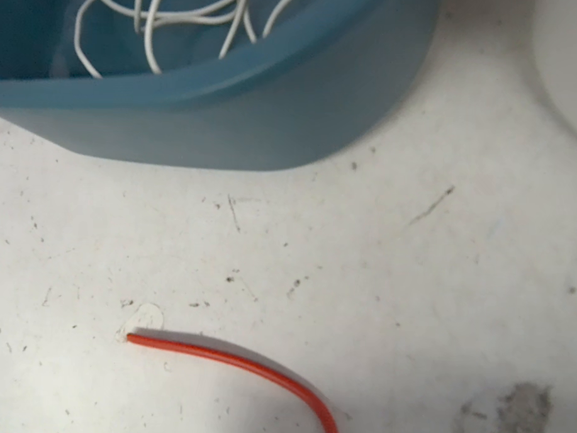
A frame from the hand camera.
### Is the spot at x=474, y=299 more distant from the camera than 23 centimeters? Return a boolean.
False

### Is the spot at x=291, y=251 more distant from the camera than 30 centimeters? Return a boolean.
False

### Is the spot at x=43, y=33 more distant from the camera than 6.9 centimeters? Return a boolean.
True

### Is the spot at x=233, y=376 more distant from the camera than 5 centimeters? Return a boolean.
True

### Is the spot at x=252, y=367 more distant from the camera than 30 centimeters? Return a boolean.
False

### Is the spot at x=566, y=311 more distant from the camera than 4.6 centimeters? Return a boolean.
True

